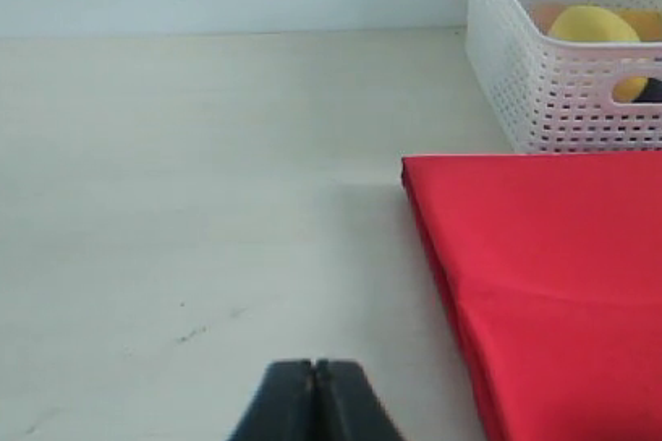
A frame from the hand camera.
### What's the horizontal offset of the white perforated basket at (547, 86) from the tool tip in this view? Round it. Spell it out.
right by fourteen centimetres

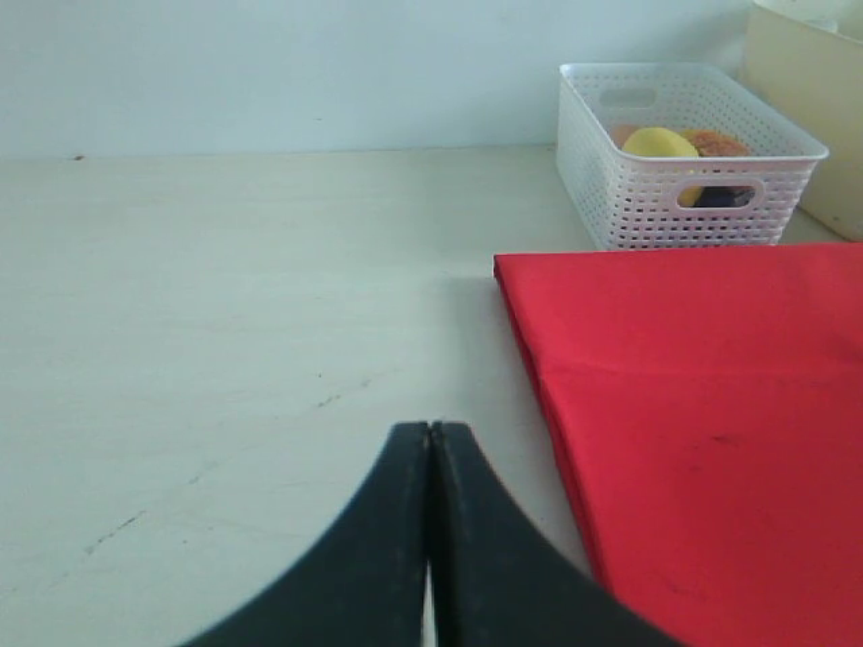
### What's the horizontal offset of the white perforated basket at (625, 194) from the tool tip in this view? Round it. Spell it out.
right by thirteen centimetres

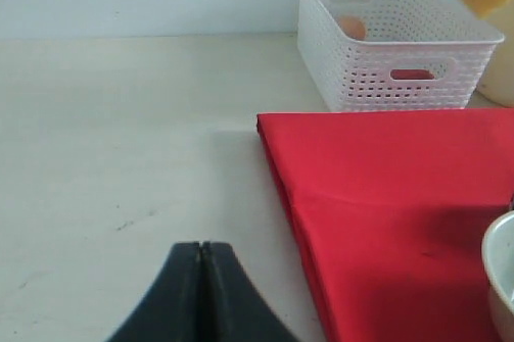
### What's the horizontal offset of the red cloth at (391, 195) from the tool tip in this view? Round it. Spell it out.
right by fifteen centimetres

